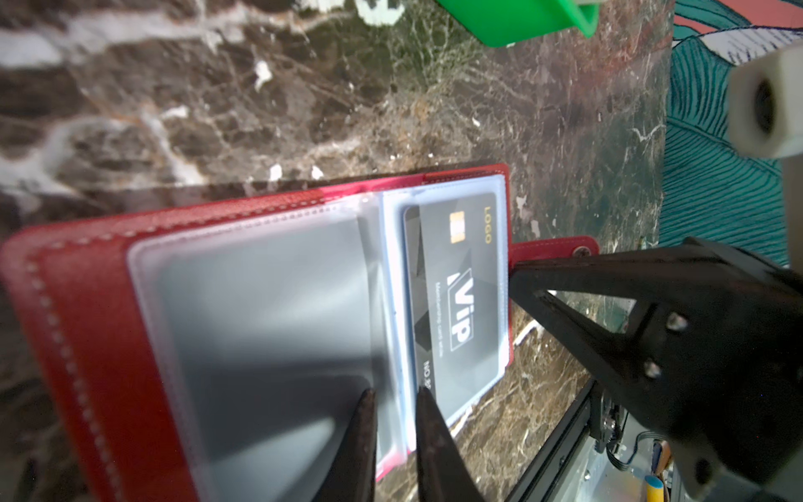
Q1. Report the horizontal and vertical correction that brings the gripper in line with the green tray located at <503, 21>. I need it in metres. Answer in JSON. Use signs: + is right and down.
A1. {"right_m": 0.045, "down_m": -0.111}

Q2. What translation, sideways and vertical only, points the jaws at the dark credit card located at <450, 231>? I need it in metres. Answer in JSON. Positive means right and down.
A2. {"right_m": 0.023, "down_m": -0.042}

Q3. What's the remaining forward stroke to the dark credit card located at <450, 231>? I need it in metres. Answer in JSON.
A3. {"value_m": 0.038}

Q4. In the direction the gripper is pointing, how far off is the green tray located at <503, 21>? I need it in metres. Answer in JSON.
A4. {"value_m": 0.074}

